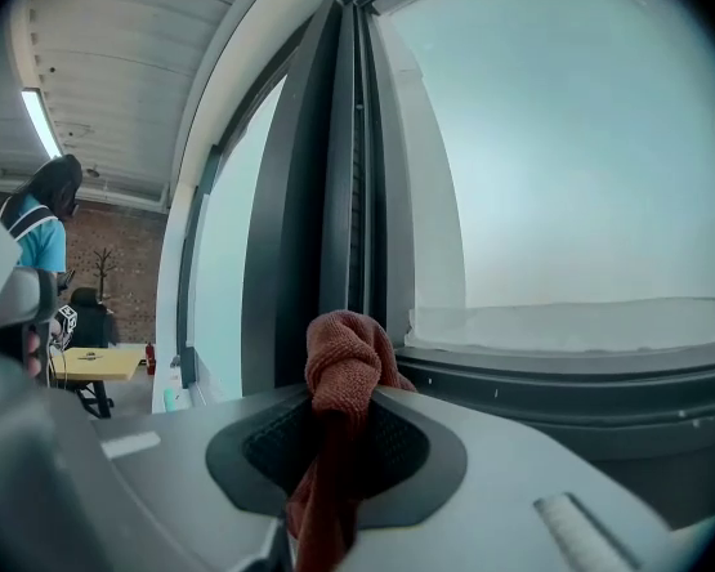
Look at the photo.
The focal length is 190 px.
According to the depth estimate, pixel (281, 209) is fourteen centimetres from the camera.
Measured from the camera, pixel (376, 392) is nine centimetres away.
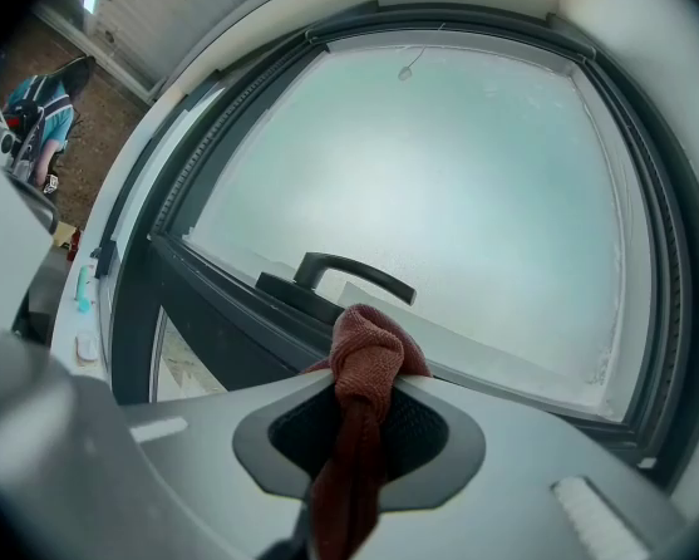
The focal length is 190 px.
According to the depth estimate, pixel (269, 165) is thirty-two centimetres from the camera.
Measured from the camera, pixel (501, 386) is fourteen centimetres away.
